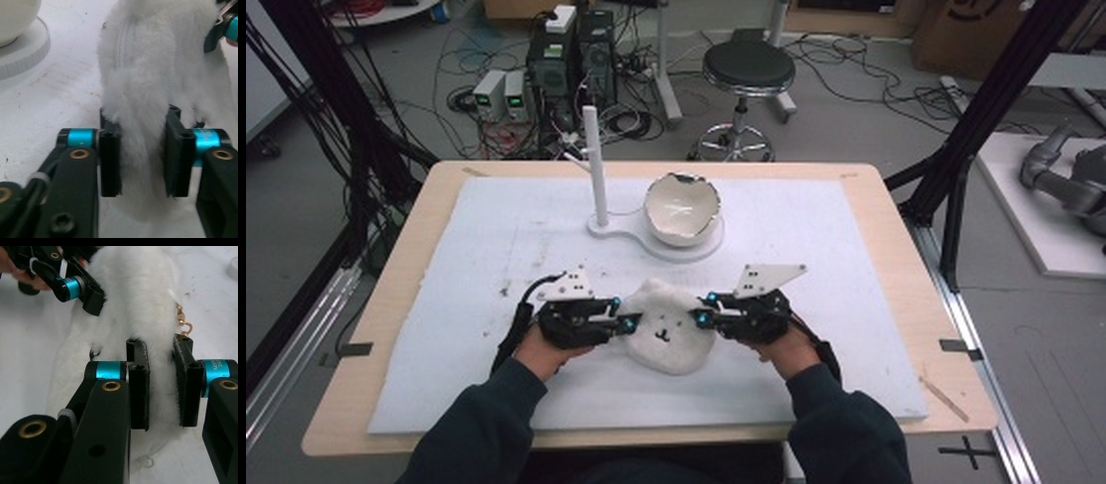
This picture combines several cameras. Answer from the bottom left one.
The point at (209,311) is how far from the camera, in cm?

25.0 cm

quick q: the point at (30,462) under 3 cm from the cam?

No

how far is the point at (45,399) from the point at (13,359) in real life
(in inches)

2.6 in

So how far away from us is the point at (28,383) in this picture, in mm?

207 mm

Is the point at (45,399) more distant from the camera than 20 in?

No

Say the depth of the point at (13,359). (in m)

0.228 m

